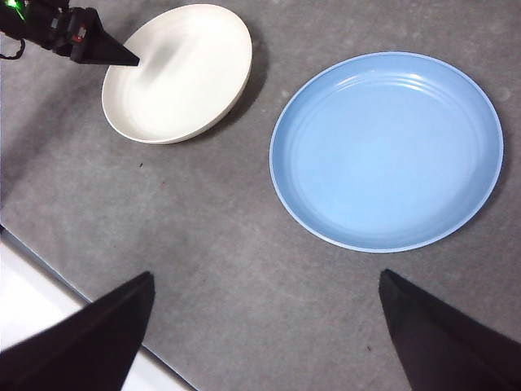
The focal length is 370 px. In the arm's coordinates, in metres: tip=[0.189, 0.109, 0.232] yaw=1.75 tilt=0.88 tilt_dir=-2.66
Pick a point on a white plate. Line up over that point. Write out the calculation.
White plate: pixel (189, 79)
Going straight down, the gripper lands at: (352, 338)
Offset right in the image ≈ -0.168 m
Offset up in the image ≈ 0.301 m
Image right, in the arm's axes = (cos(yaw), sin(yaw)) = (cos(1.75), sin(1.75)) = (-0.178, 0.984)
Image up, in the arm's axes = (-sin(yaw), cos(yaw)) = (-0.984, -0.178)
Move = offset right × image right + offset up × image up = -0.168 × (-0.178, 0.984) + 0.301 × (-0.984, -0.178) = (-0.266, -0.219) m
New position = tip + move = (0.189, 0.109) + (-0.266, -0.219) = (-0.077, -0.110) m
Distance to move = √((-0.266)² + (-0.219)²) = 0.345 m
Lined up before the move (within 0.02 m)? 0.345 ≥ 0.02, so no
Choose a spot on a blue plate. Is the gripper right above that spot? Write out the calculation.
Blue plate: pixel (386, 151)
Going straight down, the gripper lands at: (352, 338)
Offset right in the image ≈ 0.049 m
Offset up in the image ≈ 0.163 m
Image right, in the arm's axes = (cos(yaw), sin(yaw)) = (cos(1.75), sin(1.75)) = (-0.178, 0.984)
Image up, in the arm's axes = (-sin(yaw), cos(yaw)) = (-0.984, -0.178)
Move = offset right × image right + offset up × image up = 0.049 × (-0.178, 0.984) + 0.163 × (-0.984, -0.178) = (-0.169, 0.019) m
New position = tip + move = (0.189, 0.109) + (-0.169, 0.019) = (0.020, 0.128) m
Distance to move = √((-0.169)² + 0.019²) = 0.170 m
Lined up (within 0.02 m)? 0.170 ≥ 0.02, so no
